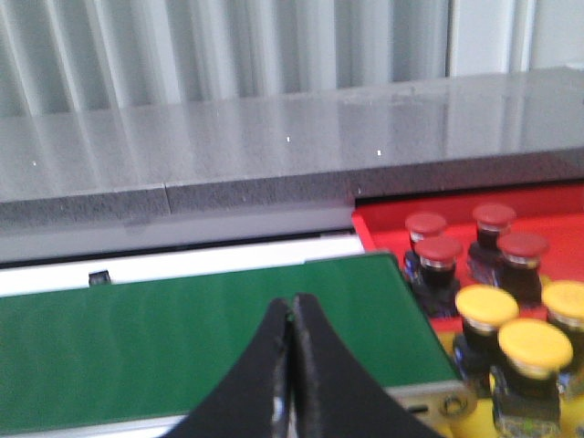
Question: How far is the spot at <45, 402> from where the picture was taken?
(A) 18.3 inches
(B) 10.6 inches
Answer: (B)

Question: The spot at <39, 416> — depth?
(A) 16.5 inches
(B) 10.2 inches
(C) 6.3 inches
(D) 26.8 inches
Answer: (B)

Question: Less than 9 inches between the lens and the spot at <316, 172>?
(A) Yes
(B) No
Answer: (B)

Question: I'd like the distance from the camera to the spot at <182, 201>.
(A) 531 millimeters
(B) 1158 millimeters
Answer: (A)

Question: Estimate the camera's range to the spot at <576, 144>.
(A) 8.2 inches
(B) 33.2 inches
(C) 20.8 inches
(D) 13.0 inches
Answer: (C)

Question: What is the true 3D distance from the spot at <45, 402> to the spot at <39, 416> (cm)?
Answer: 1.1 centimeters

